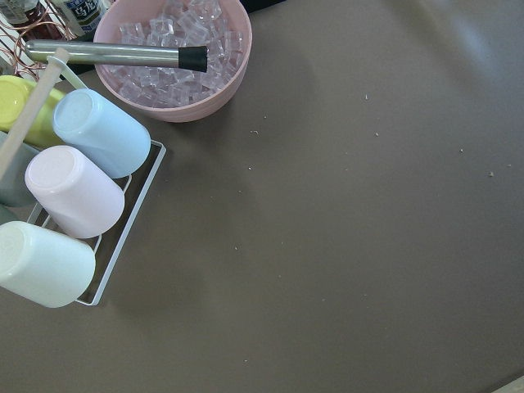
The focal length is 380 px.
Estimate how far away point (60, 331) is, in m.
0.472
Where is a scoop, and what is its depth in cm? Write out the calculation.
Position in the image: (190, 57)
Opposite edges: (25, 51), (206, 59)
Apparent span = √((206 − 25)² + (59 − 51)²) = 181 px
Real span ≈ 20.2 cm
Depth = focal length × real span ÷ apparent span = 380 × 20.2 ÷ 181 = 42.4 cm
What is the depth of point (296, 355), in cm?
45.0
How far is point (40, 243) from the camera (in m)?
0.345
